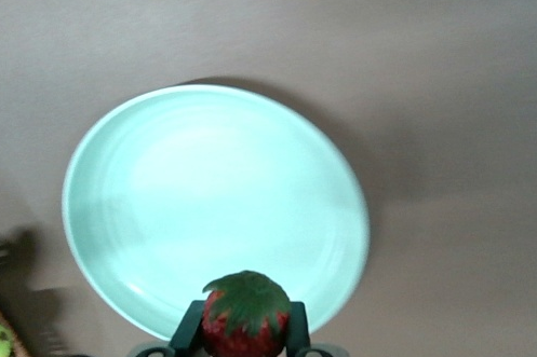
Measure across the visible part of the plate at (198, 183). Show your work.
True size ≈ 19.4 cm
Edge pixels: (63, 218), (364, 202)
Size in pixels = √((364 - 63)² + (218 - 202)²) = 301 px
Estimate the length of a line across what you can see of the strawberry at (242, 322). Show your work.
True size ≈ 2.8 cm
Edge pixels: (202, 321), (286, 324)
Size in pixels = √((286 - 202)² + (324 - 321)²) = 84 px
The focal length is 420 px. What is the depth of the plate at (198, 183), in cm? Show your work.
Distance from the camera = focal length × true size / size in pixels = 420 × 19.4 / 301 = 27.1 cm
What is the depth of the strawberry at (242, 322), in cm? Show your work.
Distance from the camera = focal length × true size / size in pixels = 420 × 2.8 / 84 = 14.0 cm
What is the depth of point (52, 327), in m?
0.350
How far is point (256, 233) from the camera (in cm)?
28.7
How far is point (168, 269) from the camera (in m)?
0.305
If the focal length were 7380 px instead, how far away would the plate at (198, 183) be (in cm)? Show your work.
Distance from the camera = focal length × true size / size in pixels = 7380 × 19.4 / 301 = 475.7 cm
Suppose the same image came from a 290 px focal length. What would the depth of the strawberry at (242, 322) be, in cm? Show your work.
Distance from the camera = focal length × true size / size in pixels = 290 × 2.8 / 84 = 9.7 cm
